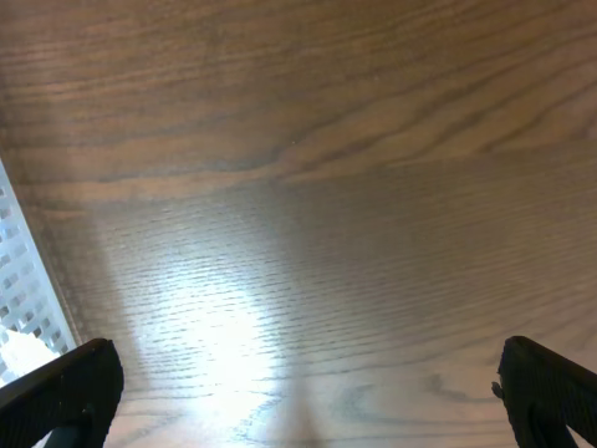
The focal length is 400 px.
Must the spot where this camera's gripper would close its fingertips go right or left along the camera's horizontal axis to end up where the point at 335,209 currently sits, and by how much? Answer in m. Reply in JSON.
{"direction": "right", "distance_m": 0.026}

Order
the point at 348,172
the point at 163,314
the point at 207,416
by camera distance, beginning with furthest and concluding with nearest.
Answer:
the point at 207,416 > the point at 163,314 > the point at 348,172

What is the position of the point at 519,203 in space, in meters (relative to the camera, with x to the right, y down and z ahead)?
(0.163, -0.015, 0.295)

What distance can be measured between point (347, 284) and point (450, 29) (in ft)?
0.625

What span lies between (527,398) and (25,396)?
3.74 inches

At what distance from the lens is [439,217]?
0.297 m

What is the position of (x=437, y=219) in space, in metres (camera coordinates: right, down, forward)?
(0.103, -0.003, 0.297)

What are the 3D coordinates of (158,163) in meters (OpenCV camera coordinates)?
(-0.097, -0.042, 0.279)

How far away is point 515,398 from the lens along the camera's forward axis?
0.089 m

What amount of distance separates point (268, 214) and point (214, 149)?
0.059 m

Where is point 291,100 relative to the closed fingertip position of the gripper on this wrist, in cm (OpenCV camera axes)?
(-0.5, -11.7, 17.5)

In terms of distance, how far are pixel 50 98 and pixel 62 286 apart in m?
0.136

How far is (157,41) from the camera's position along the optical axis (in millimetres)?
257

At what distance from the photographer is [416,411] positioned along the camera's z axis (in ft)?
1.137

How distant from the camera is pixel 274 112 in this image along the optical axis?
0.892ft

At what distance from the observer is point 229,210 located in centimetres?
29.1

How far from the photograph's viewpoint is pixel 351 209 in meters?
0.293

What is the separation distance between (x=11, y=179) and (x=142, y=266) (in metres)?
0.106

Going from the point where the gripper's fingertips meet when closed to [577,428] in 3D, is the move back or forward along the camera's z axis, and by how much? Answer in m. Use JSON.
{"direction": "back", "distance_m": 0.026}

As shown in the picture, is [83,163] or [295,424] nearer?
[83,163]

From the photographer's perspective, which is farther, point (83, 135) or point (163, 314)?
point (163, 314)

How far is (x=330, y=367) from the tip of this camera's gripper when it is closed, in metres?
0.252

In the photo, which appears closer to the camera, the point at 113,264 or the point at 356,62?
the point at 356,62

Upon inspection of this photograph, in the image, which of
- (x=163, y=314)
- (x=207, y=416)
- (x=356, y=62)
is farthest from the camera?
(x=207, y=416)

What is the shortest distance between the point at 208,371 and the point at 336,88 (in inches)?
9.43

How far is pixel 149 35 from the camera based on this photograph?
25.6cm

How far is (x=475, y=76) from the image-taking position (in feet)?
0.881
